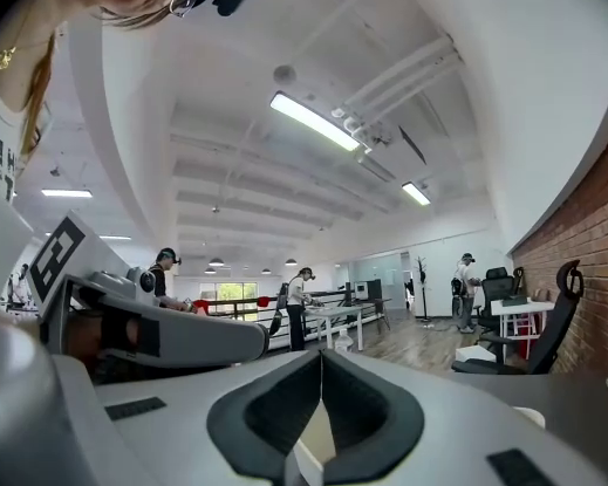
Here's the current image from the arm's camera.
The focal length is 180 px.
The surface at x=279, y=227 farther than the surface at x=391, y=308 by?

approx. 5.3 ft

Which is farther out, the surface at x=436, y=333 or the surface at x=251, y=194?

the surface at x=251, y=194

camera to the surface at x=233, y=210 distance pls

approx. 17.3 ft

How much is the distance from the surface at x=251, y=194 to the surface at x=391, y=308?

approx. 17.5 ft

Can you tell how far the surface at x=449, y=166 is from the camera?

approx. 8.9 ft

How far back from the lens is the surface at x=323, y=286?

approx. 18.4 ft

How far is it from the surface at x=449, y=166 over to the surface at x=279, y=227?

approx. 17.4 ft

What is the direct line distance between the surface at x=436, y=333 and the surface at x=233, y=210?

approx. 20.0 ft

